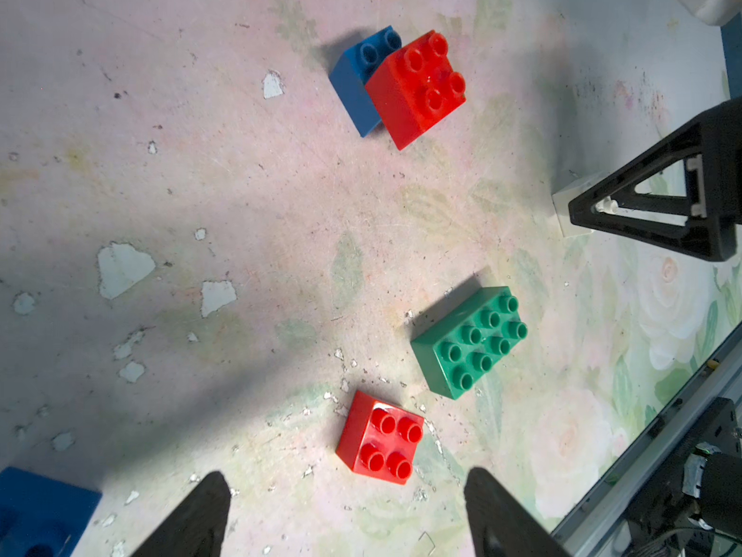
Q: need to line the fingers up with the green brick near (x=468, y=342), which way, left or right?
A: right
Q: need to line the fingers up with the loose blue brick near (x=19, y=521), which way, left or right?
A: left
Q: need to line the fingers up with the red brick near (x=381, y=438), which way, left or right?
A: right
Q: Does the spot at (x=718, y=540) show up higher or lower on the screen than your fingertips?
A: lower
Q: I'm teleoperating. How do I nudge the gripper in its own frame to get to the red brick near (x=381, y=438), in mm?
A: right: 16mm; down: 35mm; forward: 40mm
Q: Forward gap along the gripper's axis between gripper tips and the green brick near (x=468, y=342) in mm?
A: around 72mm
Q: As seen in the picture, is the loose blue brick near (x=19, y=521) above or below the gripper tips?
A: below
